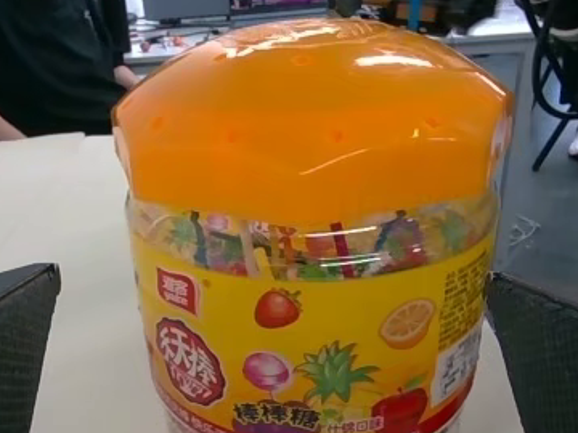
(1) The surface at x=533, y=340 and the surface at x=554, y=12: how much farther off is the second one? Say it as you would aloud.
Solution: three hundred fifty-six millimetres
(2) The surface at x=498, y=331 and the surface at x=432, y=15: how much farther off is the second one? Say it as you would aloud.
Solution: two hundred sixty-one millimetres
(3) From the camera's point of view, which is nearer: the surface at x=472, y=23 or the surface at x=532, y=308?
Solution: the surface at x=532, y=308
